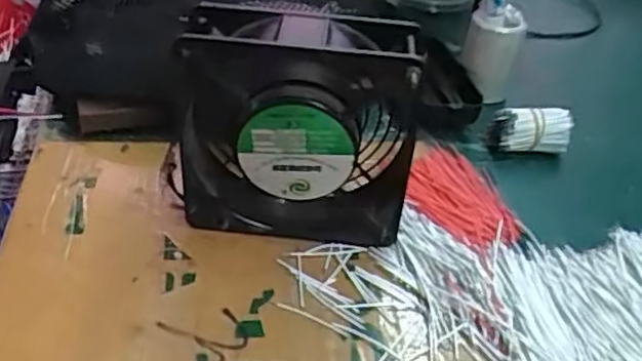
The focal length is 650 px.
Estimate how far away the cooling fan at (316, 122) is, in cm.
34.8
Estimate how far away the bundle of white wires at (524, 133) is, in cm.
45.9
